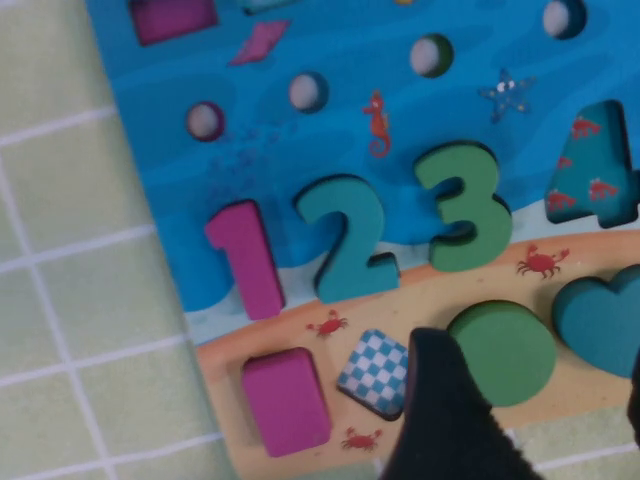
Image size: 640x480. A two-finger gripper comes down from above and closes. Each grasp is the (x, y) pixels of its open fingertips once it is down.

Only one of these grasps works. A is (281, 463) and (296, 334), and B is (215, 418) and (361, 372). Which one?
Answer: B

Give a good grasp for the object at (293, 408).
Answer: [[222, 417], [356, 382]]

